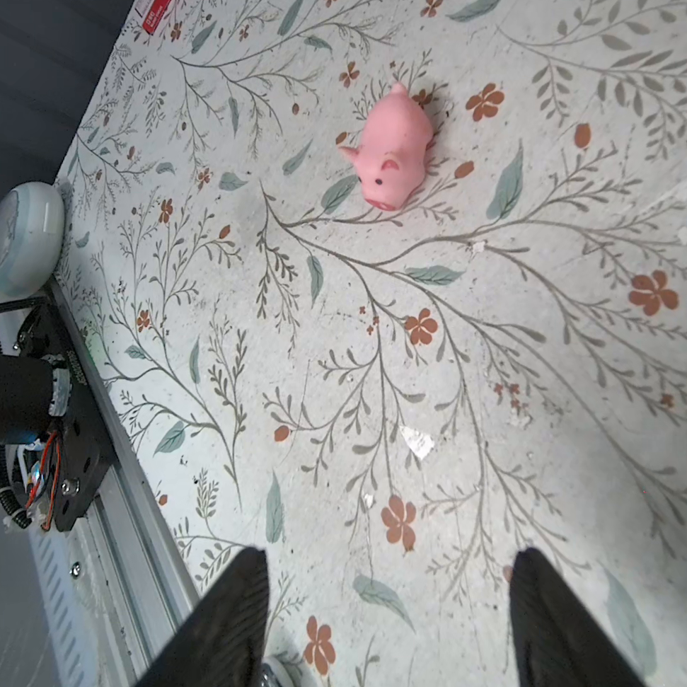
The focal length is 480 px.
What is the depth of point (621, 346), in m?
0.157
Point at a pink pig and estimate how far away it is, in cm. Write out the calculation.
Location: (397, 130)
Endpoints: (362, 186), (424, 113)
Apparent size = √((424 − 362)² + (186 − 113)²) = 96 px
Real size ≈ 4.0 cm
Distance = focal length × real size ÷ apparent size = 480 × 4.0 ÷ 96 = 20.0 cm
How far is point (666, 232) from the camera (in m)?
0.156
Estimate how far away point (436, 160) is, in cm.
21.7
